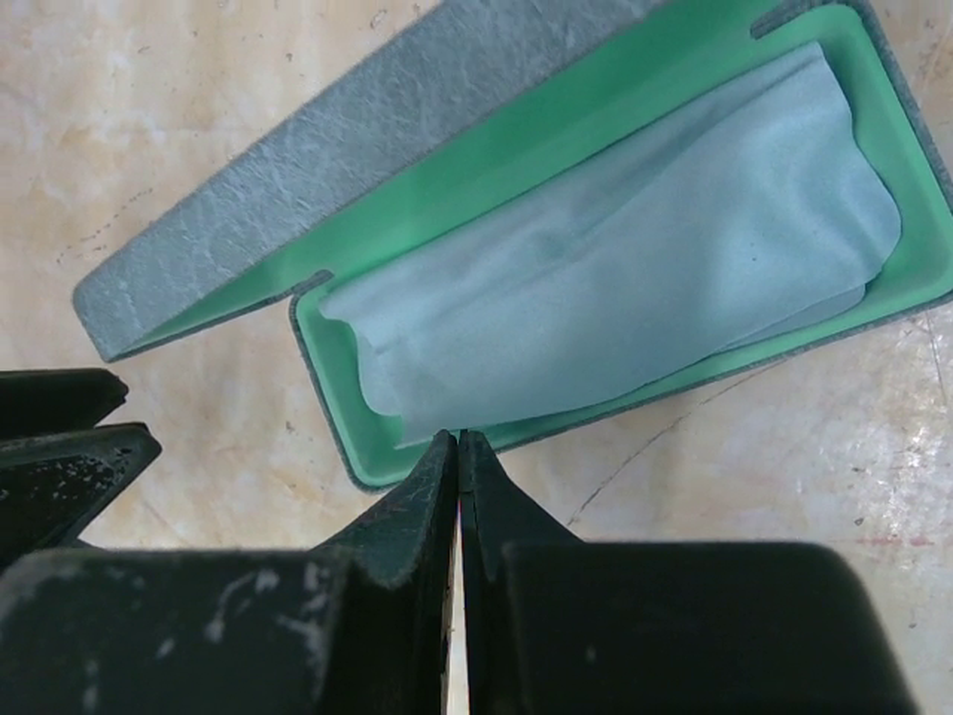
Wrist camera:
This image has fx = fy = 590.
1. Next: overall length of the light blue cloth. No need to be exact.
Roughly 14 cm at its longest.
2. Tell me the distance between the camera and the light blue cloth. No need to be exact.
About 14 cm.
3. How wide is the light blue cloth from the gripper's point of view? No need to be exact.
5 cm or so.
